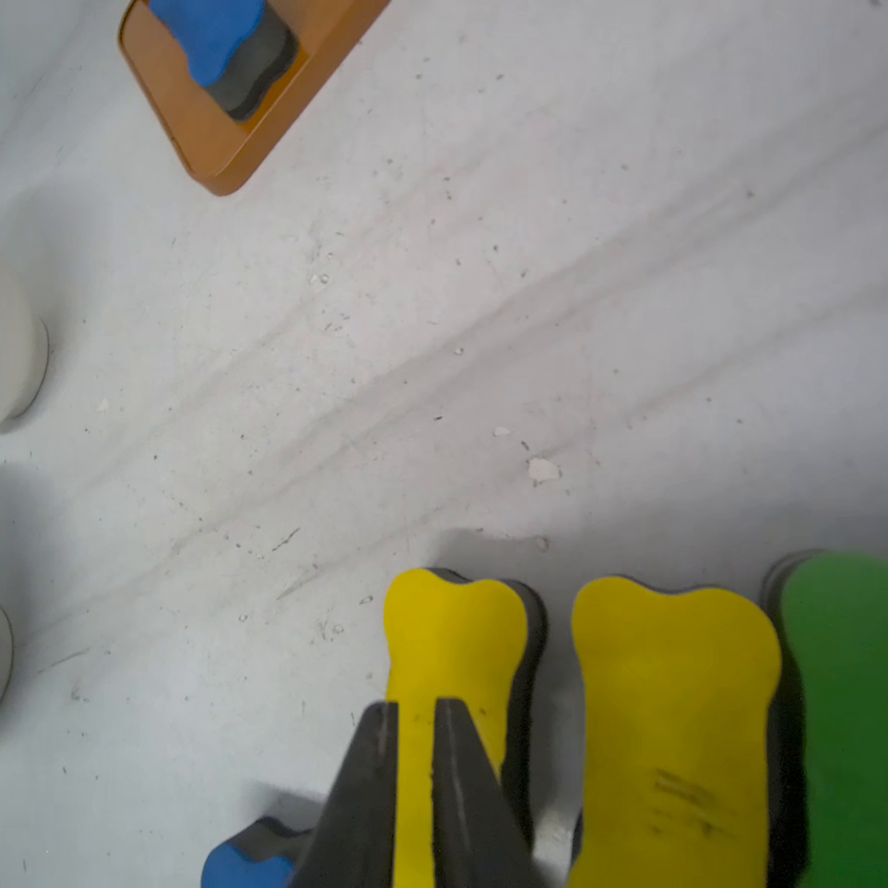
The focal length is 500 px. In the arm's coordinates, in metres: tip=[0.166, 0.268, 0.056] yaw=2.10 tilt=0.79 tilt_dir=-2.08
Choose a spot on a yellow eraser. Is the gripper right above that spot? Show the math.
Yellow eraser: pixel (449, 638)
Going straight down, the gripper lands at: (462, 698)
Gap right in the picture ≈ -0.003 m
Gap up in the picture ≈ 0.012 m
Picture right, in the arm's axes = (cos(yaw), sin(yaw)) = (cos(2.10), sin(2.10)) = (-0.505, 0.863)
Picture up, in the arm's axes = (-sin(yaw), cos(yaw)) = (-0.863, -0.505)
Move = gap right × picture right + gap up × picture up = -0.003 × (-0.505, 0.863) + 0.012 × (-0.863, -0.505) = (-0.009, -0.009) m
New position = tip + move = (0.166, 0.268) + (-0.009, -0.009) = (0.157, 0.259) m
Distance to move = √((-0.009)² + (-0.009)²) = 0.013 m
Lined up (within 0.02 m)? 0.013 < 0.02, so yes
